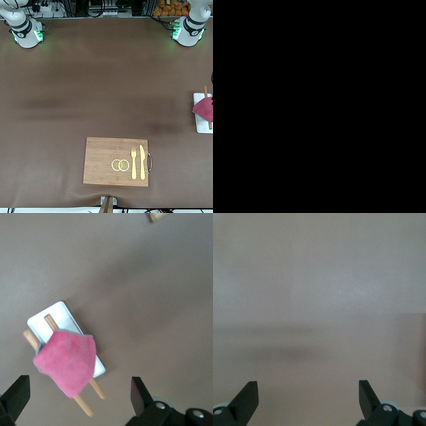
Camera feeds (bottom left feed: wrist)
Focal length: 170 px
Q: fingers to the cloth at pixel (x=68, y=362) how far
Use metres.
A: 0.182 m
